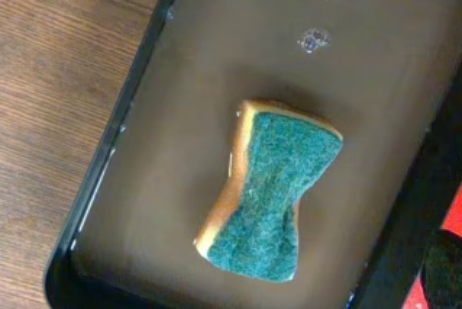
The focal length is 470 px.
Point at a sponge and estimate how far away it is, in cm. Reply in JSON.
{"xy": [286, 141], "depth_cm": 25.0}
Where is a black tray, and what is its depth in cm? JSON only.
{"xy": [99, 308], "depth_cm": 26.2}
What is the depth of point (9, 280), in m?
0.276
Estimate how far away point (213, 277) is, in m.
0.283
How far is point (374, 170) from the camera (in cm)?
28.4
